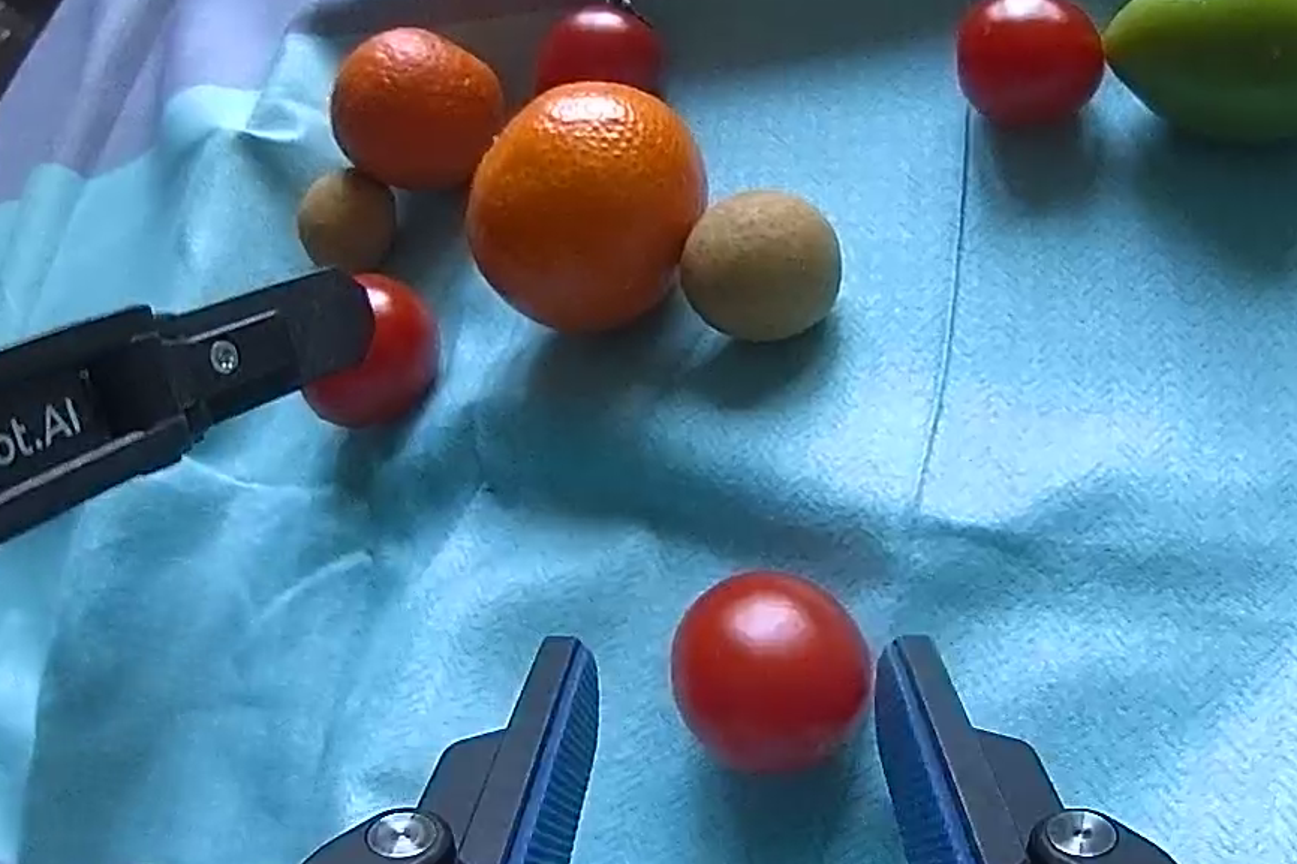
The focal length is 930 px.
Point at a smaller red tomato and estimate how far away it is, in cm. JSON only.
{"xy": [393, 379], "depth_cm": 17.6}
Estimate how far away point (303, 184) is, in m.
0.213
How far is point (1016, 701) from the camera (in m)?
0.126
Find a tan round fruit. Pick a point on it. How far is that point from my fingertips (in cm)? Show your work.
Where the fingertips would meet: at (741, 680), depth ≈ 12.9 cm
Tan round fruit: at (758, 265), depth ≈ 14.9 cm
Forward = object depth - fingertip depth = 14.9 - 12.9 = 2.0 cm
Right of the fingertips ≈ 0.3 cm
Down from the fingertips ≈ -6.2 cm
Total distance = √(forward² + right² + down²) = √(2.0² + 0.3² + (-6.2)²) = 6.5 cm
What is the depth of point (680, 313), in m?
0.172
